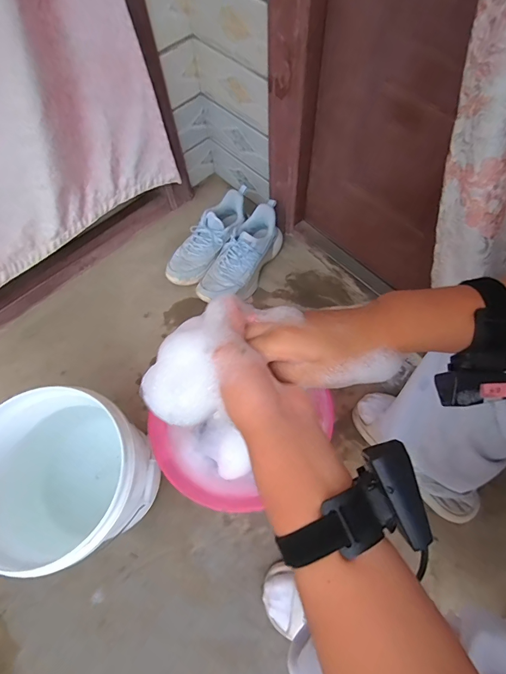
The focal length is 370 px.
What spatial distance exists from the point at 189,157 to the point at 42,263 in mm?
475

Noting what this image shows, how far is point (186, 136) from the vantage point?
95.9 cm

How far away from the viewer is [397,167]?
650 mm

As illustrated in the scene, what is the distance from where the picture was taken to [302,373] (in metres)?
0.303

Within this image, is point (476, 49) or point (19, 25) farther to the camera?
point (19, 25)

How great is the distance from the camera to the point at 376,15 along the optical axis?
499mm

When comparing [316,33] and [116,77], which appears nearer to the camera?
[316,33]

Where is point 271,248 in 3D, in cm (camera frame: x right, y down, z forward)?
(4.7, -22.6, 94.0)

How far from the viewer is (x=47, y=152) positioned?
0.721 meters

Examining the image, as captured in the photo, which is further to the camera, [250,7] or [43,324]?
[43,324]

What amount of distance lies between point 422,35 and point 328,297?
0.532 m

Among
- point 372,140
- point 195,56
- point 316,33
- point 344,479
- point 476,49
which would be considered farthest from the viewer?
point 195,56

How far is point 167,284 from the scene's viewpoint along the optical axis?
0.939 m

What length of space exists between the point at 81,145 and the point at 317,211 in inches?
20.96

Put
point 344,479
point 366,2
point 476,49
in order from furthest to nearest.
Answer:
point 366,2, point 476,49, point 344,479

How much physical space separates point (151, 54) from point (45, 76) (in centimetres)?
19.6

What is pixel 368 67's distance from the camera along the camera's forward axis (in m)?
0.565

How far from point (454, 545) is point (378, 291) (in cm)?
54.2

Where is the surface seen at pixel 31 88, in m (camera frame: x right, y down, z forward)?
(-0.379, -0.425, 0.629)

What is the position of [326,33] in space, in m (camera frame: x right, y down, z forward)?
(0.113, -0.465, 0.563)

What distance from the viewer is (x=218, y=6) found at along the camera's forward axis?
2.149 ft

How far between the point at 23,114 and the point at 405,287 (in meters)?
0.815

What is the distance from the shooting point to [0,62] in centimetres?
58.6
